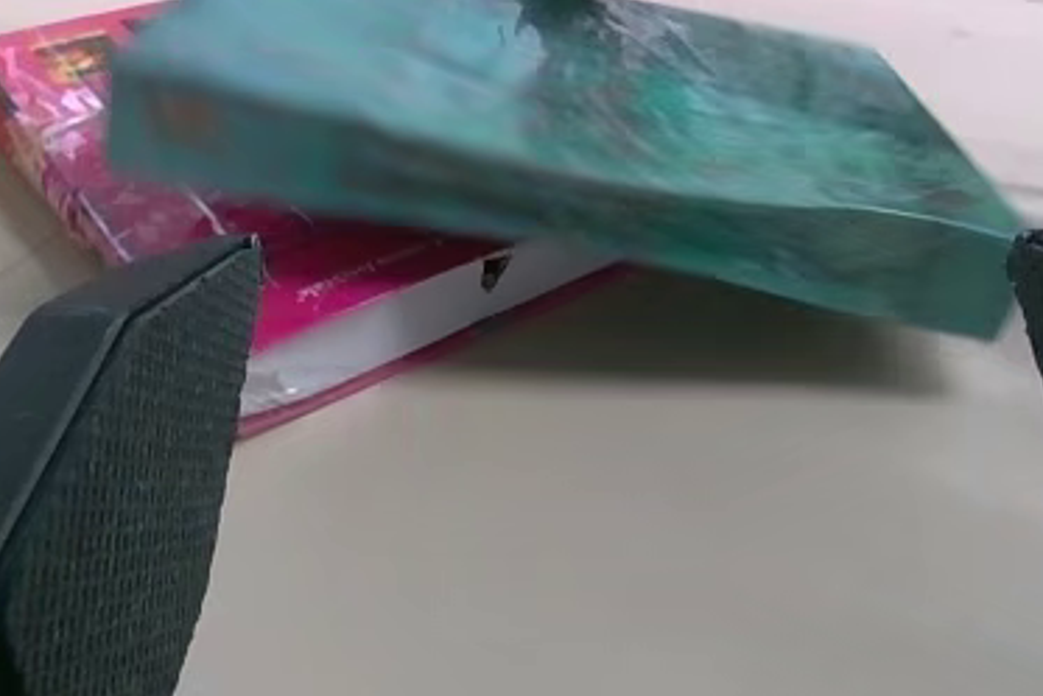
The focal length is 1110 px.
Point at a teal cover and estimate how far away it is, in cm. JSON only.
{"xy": [334, 76], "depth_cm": 29.3}
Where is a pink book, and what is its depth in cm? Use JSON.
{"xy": [364, 300], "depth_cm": 28.6}
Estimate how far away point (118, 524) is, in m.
0.07
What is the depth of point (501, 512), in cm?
25.7
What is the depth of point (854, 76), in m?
0.38
